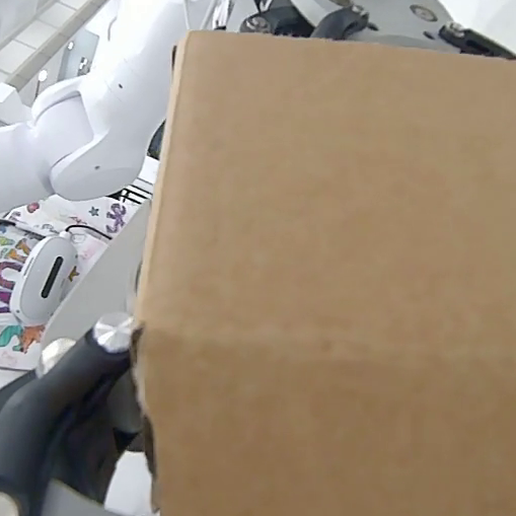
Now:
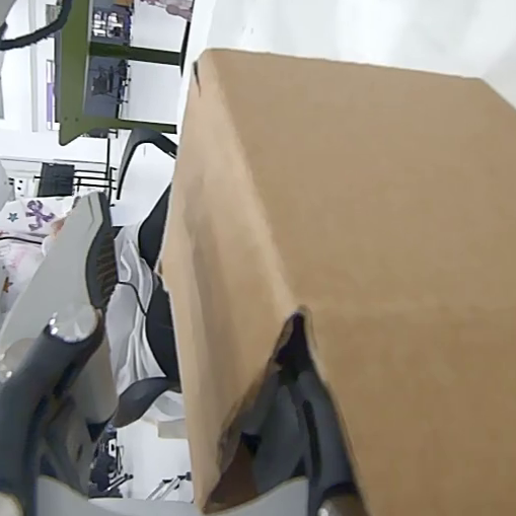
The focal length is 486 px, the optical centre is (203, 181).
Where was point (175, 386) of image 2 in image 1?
hidden
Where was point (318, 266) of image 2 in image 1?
moved
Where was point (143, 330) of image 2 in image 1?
hidden
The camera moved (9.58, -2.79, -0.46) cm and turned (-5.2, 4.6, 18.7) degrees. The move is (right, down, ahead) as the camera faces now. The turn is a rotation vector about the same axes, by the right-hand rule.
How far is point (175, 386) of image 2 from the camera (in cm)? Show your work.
Same point in image 1: hidden, so can't triangulate
Estimated depth ~ 72.8 cm
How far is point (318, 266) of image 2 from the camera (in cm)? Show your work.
Same point in image 1: it moved, so can't triangulate
Estimated depth ~ 7.1 cm
